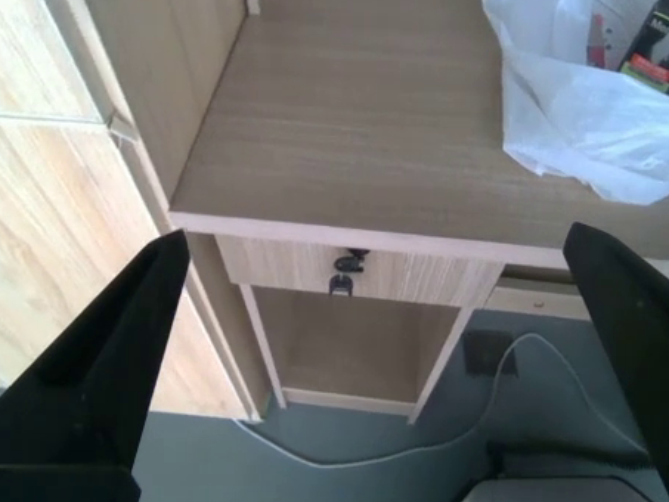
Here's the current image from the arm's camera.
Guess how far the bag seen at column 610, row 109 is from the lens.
about 39.4 centimeters

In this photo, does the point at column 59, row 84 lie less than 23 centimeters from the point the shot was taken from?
no

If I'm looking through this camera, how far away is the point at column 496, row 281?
about 49.5 centimeters

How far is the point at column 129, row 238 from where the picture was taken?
about 45.0 centimeters

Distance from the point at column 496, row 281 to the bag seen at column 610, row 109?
about 18.3 centimeters

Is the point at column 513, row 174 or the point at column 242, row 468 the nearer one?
the point at column 513, row 174

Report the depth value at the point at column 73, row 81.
about 31.0 centimeters

